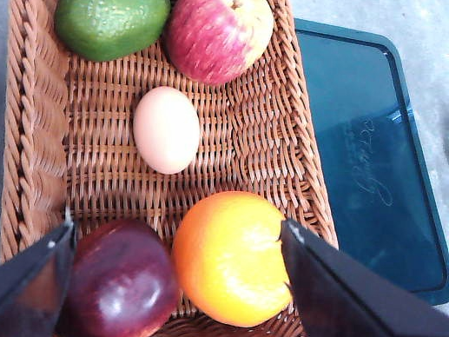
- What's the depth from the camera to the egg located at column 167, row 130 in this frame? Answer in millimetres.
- 251 millimetres
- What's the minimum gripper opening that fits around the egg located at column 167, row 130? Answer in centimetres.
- 4.3 centimetres
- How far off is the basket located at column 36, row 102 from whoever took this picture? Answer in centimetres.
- 21.0 centimetres
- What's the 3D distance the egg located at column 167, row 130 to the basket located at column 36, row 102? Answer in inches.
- 3.2 inches
